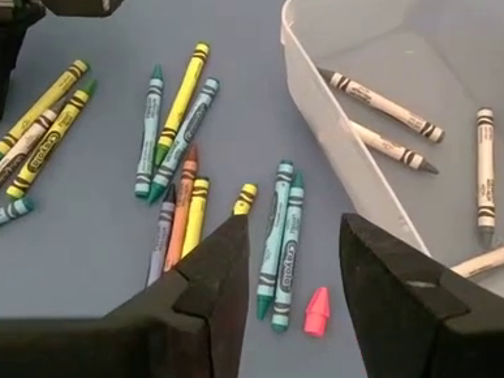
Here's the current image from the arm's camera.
If a gradient fades the image to black at its bottom edge, which of the orange crayon near (192, 163) or the yellow crayon near (202, 50) would be dimmed more?
A. the orange crayon B. the yellow crayon
A.

If horizontal pixel positions are counted from the image's left edge, is the yellow crayon near (202, 50)'s value smaller or larger than the gripper's?
A. smaller B. larger
A.

